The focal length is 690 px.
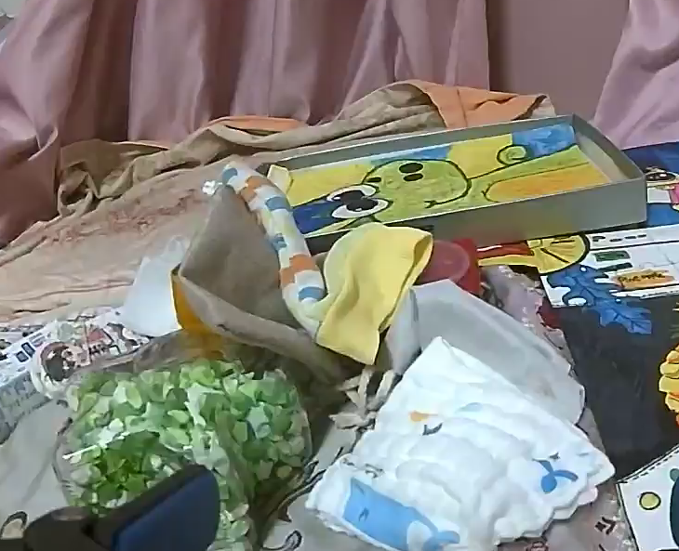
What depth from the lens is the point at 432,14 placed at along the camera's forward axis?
0.874 m

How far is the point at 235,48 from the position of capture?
94.9cm

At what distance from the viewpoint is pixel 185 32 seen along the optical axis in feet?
2.972

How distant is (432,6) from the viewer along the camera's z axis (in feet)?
2.860

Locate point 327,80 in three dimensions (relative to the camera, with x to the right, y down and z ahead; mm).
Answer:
(-22, -270, 955)

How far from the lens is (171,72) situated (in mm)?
913

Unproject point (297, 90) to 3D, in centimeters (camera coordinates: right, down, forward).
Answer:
(-6.3, -25.2, 94.1)

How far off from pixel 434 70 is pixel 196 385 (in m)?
0.639

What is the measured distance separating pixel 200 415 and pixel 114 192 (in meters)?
0.639

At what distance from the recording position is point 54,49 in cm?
82.8

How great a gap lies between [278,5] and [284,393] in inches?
25.47

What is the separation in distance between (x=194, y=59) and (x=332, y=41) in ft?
0.622

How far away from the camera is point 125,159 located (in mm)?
951

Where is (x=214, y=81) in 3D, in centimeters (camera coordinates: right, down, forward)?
(-17.8, -26.8, 94.4)

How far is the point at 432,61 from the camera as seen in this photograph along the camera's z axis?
88.9 cm

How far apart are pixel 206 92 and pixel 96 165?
0.588 feet

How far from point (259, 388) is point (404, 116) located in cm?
59.2

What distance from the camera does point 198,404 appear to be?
374mm
